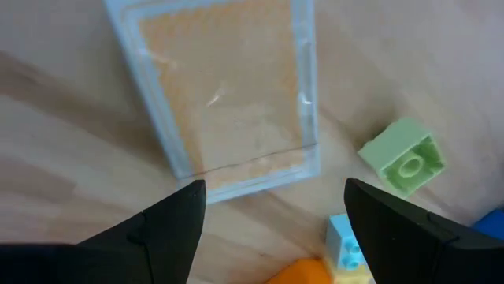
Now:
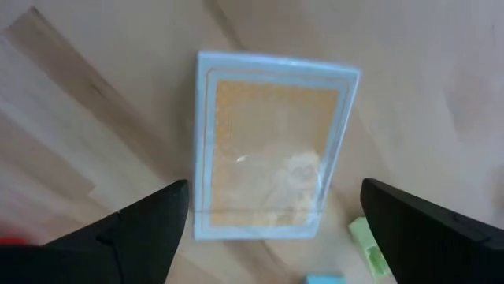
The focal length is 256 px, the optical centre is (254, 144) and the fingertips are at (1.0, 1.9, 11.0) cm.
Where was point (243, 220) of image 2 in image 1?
[236, 175]
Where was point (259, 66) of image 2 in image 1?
out of view
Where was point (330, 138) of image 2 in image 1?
[298, 55]
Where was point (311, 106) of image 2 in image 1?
[265, 20]
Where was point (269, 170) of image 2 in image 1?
[243, 112]
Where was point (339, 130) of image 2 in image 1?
[305, 42]
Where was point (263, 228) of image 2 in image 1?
[261, 178]
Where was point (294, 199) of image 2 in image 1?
[283, 139]
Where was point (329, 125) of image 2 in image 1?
[291, 39]
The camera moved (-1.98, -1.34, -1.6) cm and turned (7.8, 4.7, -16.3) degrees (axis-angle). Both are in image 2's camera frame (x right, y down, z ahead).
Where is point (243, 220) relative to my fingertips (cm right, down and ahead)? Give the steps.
Match in image 1: (236, 175)
Lens distortion: small
Without the rotation = (236, 175) rotated by (-7.8, -4.7, 16.3) degrees = (201, 202)
Disparity in x = 201 - 243 = -42 px
Pixels from centre = 201 - 254 = -53 px
Depth = (focal length · move right - pixels from centre · move ahead) / disparity = (256 · (-1.98) - (-53) · (-1.6)) / (-42) = (-506.88 - 84.8) / (-42) = -591.68 / (-42) = 14.1 cm
Right of the camera = (x - centre x) · depth / focal length = (243 - 254) · 14.1 / 256 = -0.6 cm
Down from the camera = (y - centre y) · depth / focal length = (220 - 144) · 14.1 / 256 = 4.2 cm
From the fingertips = (right, down, depth) - fingertips = (-0.6, 4.2, 14.1) - (1.0, 1.9, 11.0) = (-1.6, 2.3, 3.1) cm
Between the fingers? no
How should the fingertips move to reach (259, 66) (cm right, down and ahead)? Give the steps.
Match in image 1: out of view, so can't triangulate
Depth by eye ≈ 10.0 cm
Right of the camera = (x - centre x) · depth / focal length = (259 - 254) · 10.0 / 256 = 0.2 cm
Down from the camera = (y - centre y) · depth / focal length = (66 - 144) · 10.0 / 256 = -3.0 cm
From the fingertips = (right, down, depth) - fingertips = (0.2, -3.0, 10.0) - (1.0, 1.9, 11.0) = (-0.8, -4.9, -1.0) cm
Between the fingers? no
